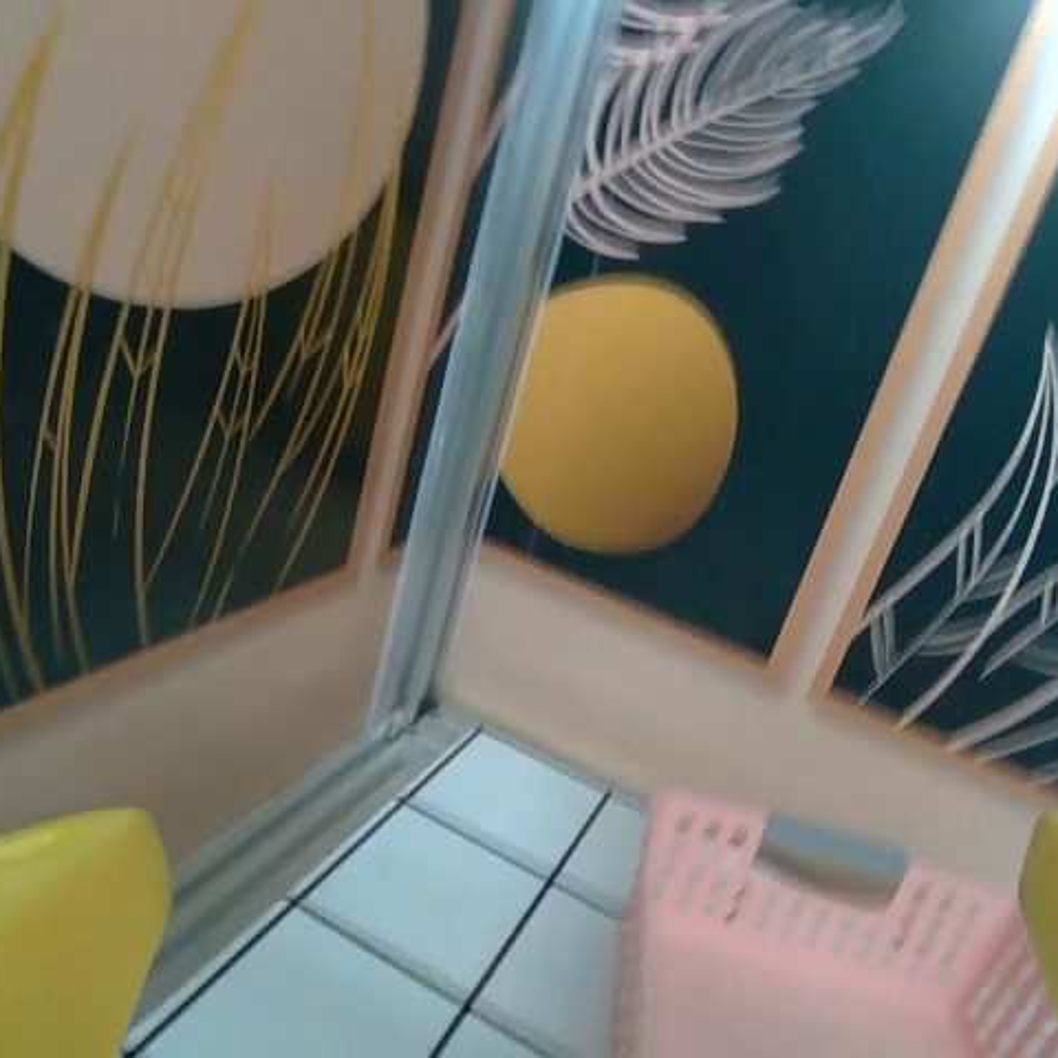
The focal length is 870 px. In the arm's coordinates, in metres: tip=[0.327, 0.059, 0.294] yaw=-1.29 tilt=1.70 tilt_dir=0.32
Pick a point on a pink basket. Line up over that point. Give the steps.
Pink basket: pixel (746, 964)
Going straight down, the gripper lands: below the image
Error right in the image ≈ 0.170 m
Error up in the image ≈ 0.290 m
Image right, in the arm's axes = (cos(yaw), sin(yaw)) = (cos(-1.29), sin(-1.29)) = (0.277, -0.961)
Image up, in the arm's axes = (-sin(yaw), cos(yaw)) = (0.961, 0.277)
Move = error right * image right + error up * image up = 0.170 * (0.277, -0.961) + 0.290 * (0.961, 0.277) = (0.326, -0.083) m
Goal = tip + move = (0.327, 0.059) + (0.326, -0.083) = (0.653, -0.024) m
Distance to move = sqrt(0.326^2 + (-0.083)^2) = 0.336 m
Lined up before the move (within 0.02 m)? 0.336 >= 0.02, so no
